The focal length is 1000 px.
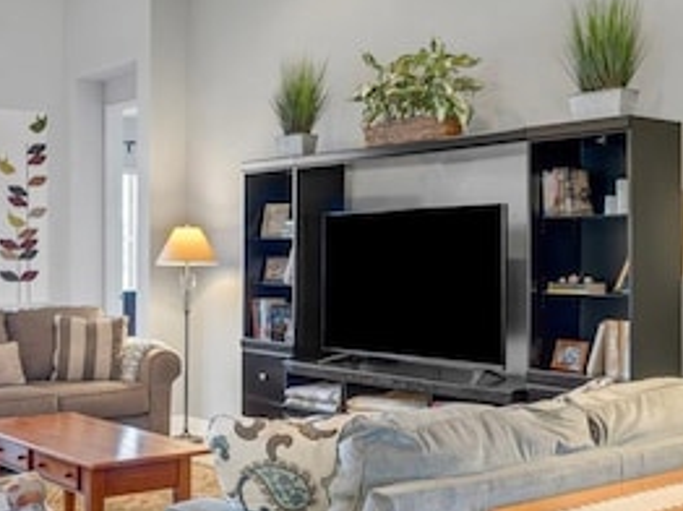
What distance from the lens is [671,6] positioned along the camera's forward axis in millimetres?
4698

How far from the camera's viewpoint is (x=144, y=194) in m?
7.16

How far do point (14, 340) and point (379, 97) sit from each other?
2.63 metres

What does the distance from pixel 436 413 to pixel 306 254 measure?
12.3ft

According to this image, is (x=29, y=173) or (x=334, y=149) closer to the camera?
(x=334, y=149)

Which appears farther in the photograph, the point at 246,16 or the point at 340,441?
the point at 246,16

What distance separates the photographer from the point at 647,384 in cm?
286

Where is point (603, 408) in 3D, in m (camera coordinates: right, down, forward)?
(0.64, 0.38, 2.62)

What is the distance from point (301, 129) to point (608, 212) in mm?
2256

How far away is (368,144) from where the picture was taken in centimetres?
554

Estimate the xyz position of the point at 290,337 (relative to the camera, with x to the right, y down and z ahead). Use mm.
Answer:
(-315, 493, 6036)

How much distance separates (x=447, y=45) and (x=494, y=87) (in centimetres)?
42

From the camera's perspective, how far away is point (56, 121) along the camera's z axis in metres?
7.96

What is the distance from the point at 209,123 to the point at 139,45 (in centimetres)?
83

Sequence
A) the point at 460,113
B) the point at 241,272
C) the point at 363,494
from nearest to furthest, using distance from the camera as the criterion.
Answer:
the point at 363,494
the point at 460,113
the point at 241,272

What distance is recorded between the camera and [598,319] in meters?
4.81

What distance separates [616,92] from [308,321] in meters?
2.29

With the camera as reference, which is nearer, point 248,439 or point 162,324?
point 248,439

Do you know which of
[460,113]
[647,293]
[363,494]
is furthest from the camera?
[460,113]

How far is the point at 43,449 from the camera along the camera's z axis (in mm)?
4026

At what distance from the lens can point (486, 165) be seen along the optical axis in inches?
214

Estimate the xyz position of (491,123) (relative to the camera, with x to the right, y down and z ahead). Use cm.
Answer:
(77, -69, 542)

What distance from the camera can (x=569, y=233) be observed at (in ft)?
16.1
